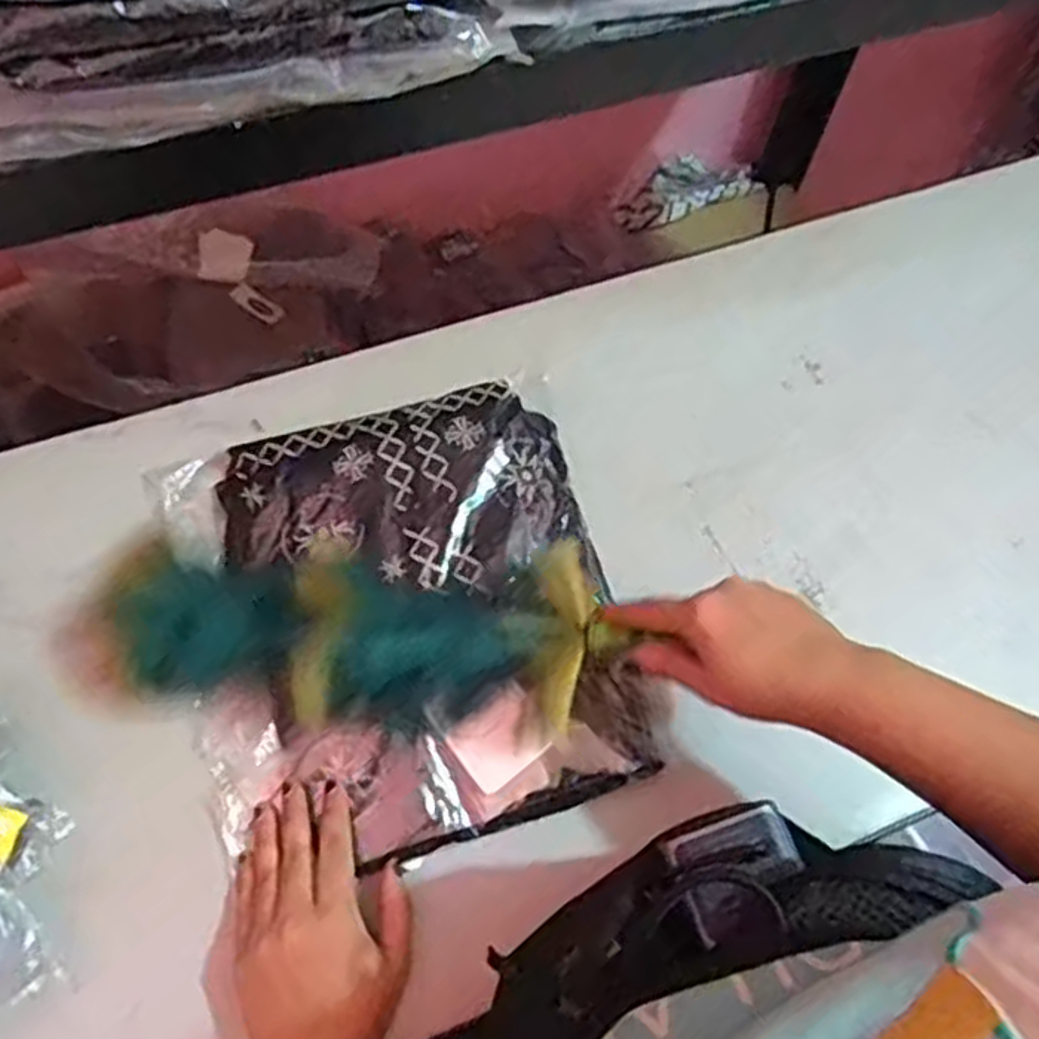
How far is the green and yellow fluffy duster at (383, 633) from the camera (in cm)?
57.2
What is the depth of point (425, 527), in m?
0.574
